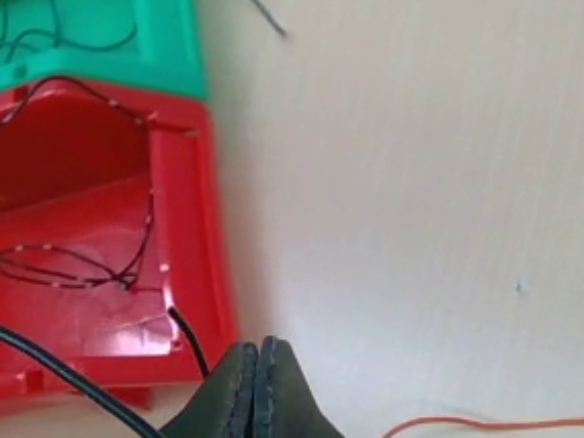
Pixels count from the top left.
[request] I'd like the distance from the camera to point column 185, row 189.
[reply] 12.7 inches
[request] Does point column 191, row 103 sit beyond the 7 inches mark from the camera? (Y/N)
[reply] Y
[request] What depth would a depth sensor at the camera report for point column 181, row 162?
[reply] 12.9 inches
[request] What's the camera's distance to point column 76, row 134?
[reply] 13.3 inches
